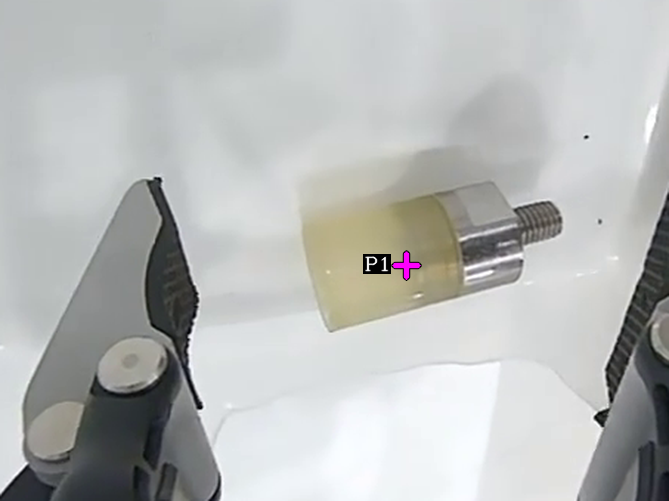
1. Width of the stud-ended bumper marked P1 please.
around 25 mm
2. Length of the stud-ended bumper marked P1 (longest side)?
around 61 mm
